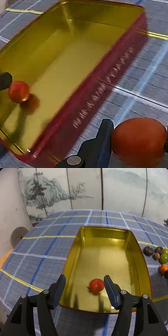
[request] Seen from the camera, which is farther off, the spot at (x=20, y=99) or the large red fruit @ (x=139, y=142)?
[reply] Farther: the spot at (x=20, y=99)
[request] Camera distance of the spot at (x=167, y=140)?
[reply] The depth is 9.5 centimeters.
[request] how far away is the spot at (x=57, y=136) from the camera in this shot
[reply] I'd estimate 16.7 centimeters.
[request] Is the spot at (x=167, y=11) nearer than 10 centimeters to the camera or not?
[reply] no
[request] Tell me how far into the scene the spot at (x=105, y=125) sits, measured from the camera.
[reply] 10.9 centimeters from the camera.
